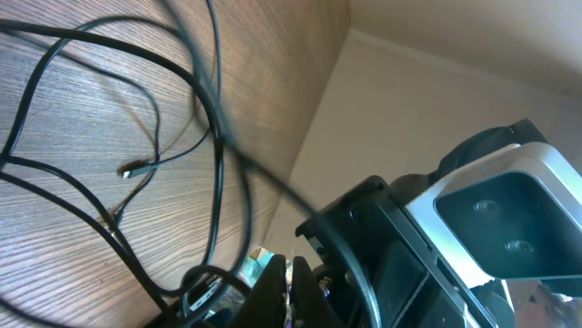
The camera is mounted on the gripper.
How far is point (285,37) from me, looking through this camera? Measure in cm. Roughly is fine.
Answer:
It's 50 centimeters away.
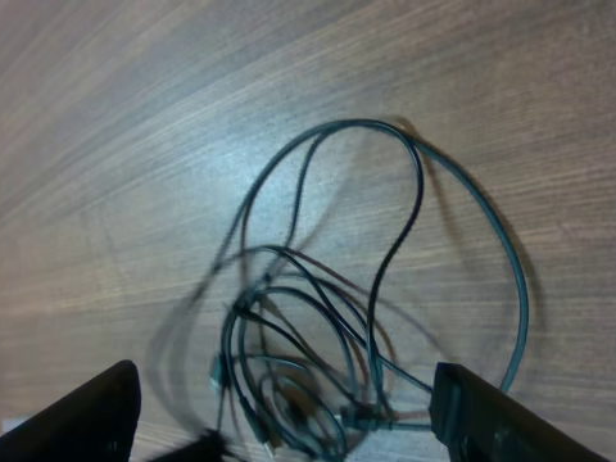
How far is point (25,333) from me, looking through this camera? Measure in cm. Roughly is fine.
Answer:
It's 52 centimeters away.
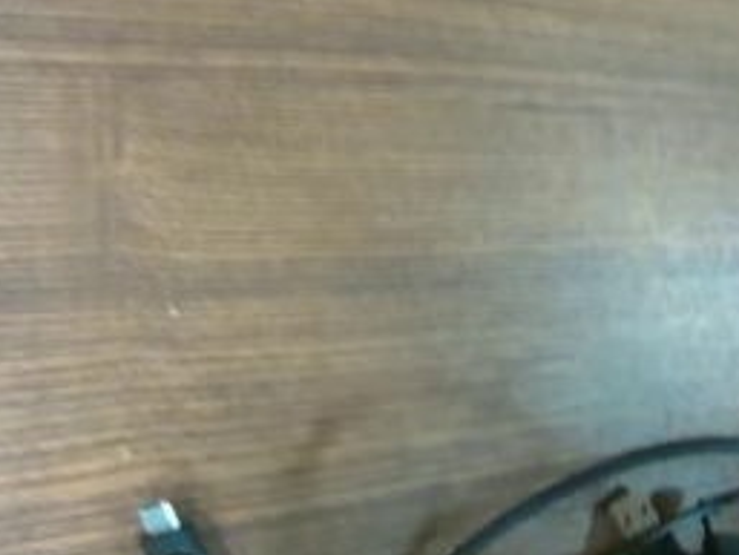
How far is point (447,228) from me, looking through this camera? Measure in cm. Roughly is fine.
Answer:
It's 25 centimeters away.
